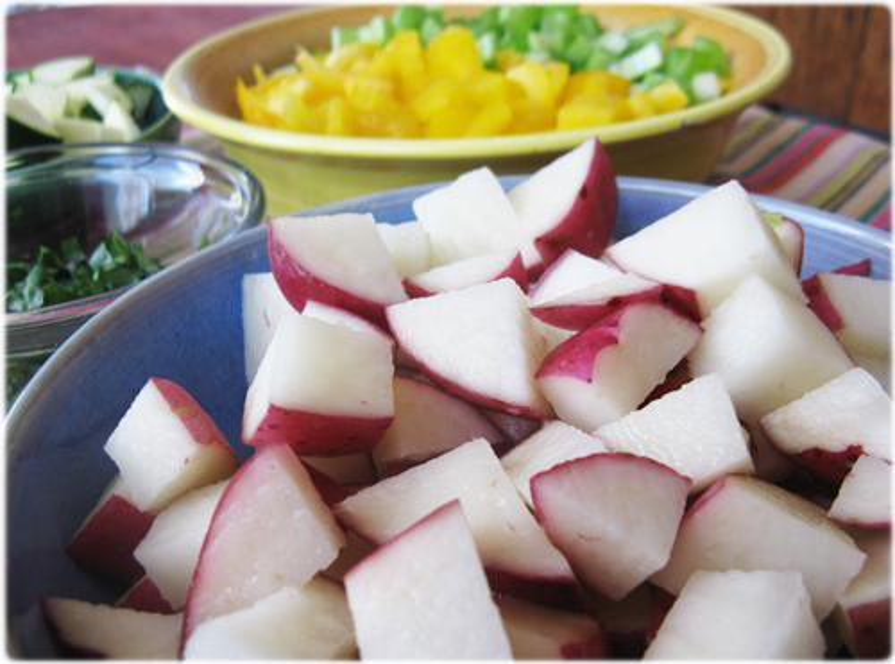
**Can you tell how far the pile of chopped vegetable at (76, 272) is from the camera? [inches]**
Roughly 13.9 in from the viewpoint.

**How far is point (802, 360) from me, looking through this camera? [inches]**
Around 10.3 in.

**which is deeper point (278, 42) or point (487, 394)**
Point (278, 42) is the farther one.

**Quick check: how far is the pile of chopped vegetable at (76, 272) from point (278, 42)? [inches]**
About 8.6 in.

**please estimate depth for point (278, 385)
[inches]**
It's about 9.9 in away.

